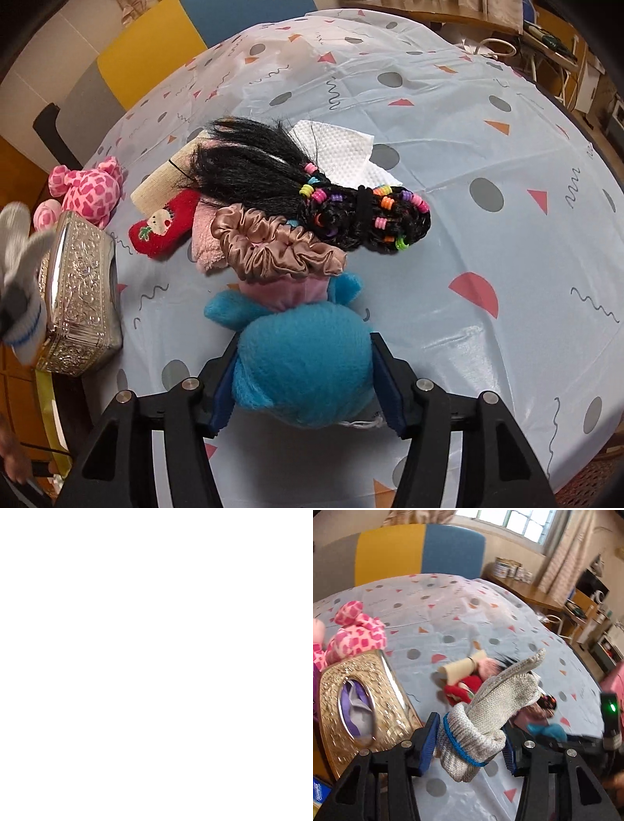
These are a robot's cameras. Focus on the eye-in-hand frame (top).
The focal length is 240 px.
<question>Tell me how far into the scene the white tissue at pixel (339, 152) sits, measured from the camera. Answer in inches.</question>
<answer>6.7</answer>
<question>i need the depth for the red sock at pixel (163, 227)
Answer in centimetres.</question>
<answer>18.9</answer>
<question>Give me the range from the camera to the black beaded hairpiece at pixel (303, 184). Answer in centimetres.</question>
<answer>13.8</answer>
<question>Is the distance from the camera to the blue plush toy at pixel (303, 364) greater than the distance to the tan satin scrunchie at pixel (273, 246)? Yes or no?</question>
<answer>no</answer>
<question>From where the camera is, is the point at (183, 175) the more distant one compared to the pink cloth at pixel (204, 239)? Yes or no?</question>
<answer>yes</answer>
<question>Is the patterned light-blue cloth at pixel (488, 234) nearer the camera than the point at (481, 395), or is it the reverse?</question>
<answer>point at (481, 395)</answer>
